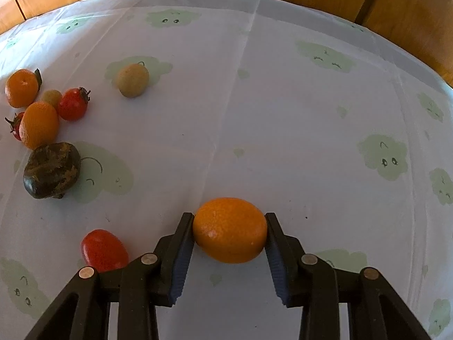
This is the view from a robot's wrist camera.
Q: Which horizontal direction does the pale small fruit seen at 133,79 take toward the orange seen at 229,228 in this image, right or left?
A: right
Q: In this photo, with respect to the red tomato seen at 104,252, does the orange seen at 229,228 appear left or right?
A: right
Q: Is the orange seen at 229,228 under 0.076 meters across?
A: yes
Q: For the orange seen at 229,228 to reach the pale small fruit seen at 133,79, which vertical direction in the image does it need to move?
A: up
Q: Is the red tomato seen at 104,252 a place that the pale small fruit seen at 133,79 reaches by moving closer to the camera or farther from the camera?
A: closer
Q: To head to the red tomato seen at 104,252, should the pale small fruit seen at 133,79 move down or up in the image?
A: down
